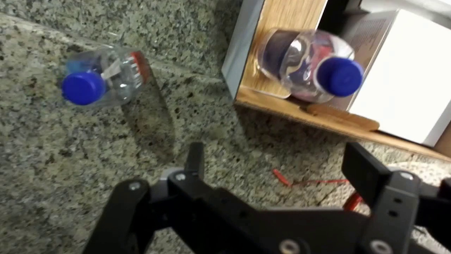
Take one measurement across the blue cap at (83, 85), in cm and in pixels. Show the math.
Real span ≈ 2.9 cm
Edge pixels: (83, 72), (83, 104)
Apparent span = 104 - 72 = 32 px
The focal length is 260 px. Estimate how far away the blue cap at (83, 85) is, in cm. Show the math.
Depth = focal length * real span / apparent span = 260 * 2.9 / 32 = 23.6 cm
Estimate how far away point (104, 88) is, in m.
0.252
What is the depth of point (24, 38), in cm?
37.0
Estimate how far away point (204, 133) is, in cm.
44.7
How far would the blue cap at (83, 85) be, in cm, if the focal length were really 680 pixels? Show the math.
Depth = focal length * real span / apparent span = 680 * 2.9 / 32 = 61.6 cm
